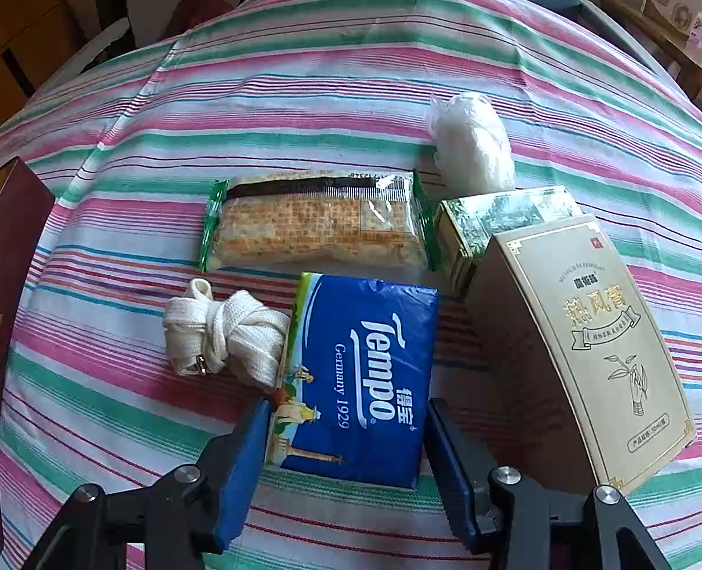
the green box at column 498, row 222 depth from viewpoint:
139 mm.
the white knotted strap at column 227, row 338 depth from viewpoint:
125 mm.
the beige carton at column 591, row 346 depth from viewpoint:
91 mm.
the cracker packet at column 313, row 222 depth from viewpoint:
150 mm.
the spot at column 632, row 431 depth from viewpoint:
76 mm.
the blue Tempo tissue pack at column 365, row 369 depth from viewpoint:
114 mm.
